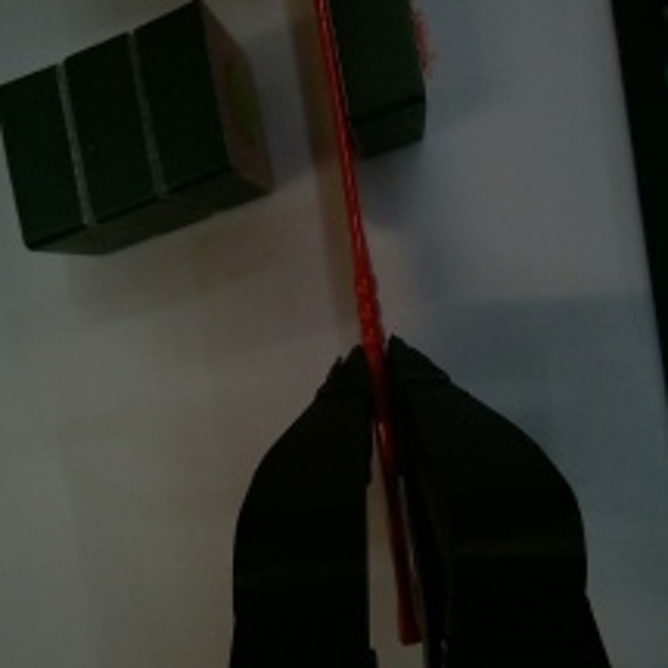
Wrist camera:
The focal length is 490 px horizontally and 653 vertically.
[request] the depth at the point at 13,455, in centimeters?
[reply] 19.8 centimeters
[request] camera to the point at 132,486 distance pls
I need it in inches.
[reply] 7.5 inches
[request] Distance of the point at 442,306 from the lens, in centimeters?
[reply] 16.5 centimeters
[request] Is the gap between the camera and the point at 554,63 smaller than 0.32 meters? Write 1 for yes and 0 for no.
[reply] 1
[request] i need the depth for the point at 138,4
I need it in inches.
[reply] 7.0 inches
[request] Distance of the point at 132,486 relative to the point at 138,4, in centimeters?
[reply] 13.4 centimeters
